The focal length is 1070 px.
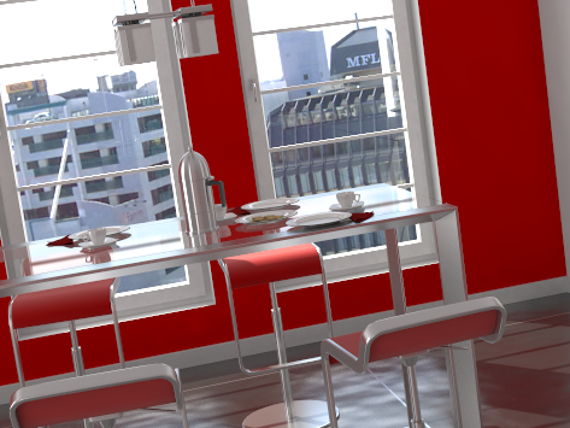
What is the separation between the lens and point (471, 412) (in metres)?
3.48

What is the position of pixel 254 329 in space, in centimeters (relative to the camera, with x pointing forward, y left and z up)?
(568, 16, -61)

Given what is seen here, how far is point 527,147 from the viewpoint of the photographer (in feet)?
19.2

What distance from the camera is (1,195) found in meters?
5.45

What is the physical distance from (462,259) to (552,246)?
275cm

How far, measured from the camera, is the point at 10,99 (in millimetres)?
5408

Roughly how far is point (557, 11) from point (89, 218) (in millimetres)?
2679

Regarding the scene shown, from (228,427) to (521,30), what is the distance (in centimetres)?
271

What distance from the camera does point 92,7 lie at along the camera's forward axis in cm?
543

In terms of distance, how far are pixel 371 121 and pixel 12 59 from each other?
189 cm

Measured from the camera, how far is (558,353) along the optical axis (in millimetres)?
4945

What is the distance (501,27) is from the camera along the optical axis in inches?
226

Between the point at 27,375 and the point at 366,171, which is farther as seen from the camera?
the point at 366,171

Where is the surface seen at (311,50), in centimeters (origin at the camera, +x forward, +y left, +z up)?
(568, -14, 88)

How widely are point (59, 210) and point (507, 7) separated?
262 centimetres

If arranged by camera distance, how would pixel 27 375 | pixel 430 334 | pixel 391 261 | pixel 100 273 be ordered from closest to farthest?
pixel 430 334 → pixel 100 273 → pixel 391 261 → pixel 27 375

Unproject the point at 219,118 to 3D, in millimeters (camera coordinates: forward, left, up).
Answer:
(5503, 333, 490)

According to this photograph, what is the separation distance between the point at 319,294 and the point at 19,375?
1.98m

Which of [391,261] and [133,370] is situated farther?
[391,261]

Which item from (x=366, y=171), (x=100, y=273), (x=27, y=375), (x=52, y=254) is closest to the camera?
(x=100, y=273)

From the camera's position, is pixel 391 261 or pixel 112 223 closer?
pixel 391 261

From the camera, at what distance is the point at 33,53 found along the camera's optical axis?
5.40 meters

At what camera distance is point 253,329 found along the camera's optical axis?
568 cm
